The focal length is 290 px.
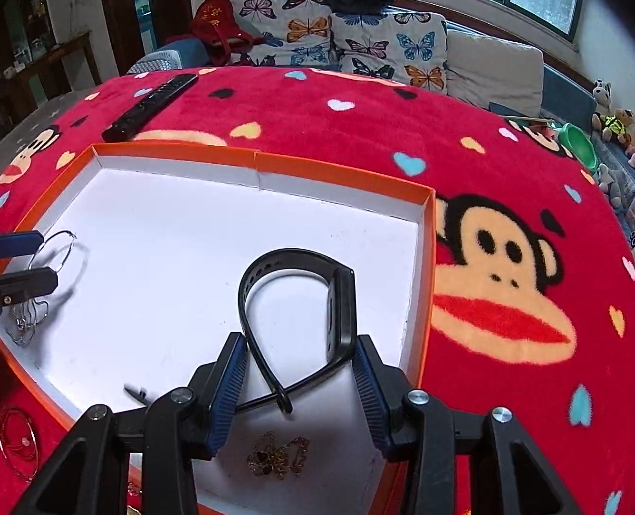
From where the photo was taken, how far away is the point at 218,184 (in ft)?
0.67

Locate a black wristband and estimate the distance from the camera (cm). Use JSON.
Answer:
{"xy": [296, 300], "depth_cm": 14.9}

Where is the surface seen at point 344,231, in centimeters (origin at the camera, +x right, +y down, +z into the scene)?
(1.6, -1.6, 17.7)

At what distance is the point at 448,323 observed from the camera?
0.14m

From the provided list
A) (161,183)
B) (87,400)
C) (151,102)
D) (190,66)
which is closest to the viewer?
(87,400)

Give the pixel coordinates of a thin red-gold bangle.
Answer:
(18,433)

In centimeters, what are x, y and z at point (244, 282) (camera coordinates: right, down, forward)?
(-3.6, 1.2, 14.1)

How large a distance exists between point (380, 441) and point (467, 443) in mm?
26

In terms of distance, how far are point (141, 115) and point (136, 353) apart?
0.27 metres

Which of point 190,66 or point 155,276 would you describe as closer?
point 155,276

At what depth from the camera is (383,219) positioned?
7.23 inches

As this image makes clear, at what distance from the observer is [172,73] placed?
0.38 m

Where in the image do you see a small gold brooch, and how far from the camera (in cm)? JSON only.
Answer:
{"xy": [280, 453], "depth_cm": 10.4}

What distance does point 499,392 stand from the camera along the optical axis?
118 mm

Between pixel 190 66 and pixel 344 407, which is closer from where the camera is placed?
pixel 344 407

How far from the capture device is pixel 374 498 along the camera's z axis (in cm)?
8.8

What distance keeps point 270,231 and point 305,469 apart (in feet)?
0.43

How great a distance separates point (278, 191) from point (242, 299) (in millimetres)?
88

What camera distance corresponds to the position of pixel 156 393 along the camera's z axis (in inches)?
4.58

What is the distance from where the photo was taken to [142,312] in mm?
141
